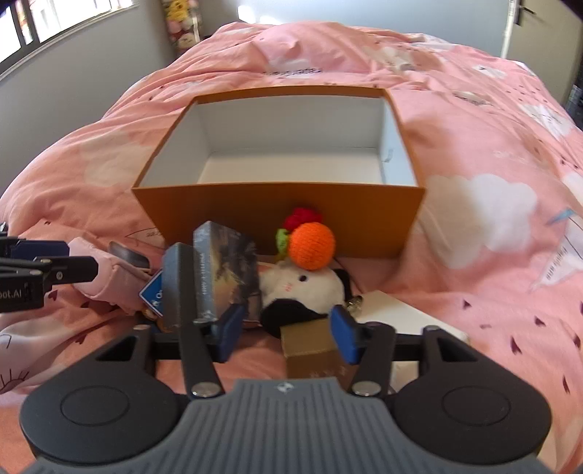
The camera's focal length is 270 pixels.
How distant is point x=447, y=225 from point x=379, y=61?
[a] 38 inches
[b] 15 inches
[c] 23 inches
c
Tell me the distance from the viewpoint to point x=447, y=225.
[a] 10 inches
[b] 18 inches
a
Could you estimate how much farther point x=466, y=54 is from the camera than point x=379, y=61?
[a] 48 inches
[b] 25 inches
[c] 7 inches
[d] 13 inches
c
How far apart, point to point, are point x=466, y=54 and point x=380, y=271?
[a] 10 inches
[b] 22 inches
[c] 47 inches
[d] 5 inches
c
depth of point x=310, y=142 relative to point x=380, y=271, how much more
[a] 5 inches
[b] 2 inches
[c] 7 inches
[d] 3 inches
a
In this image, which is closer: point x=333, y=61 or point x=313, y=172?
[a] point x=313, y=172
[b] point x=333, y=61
a
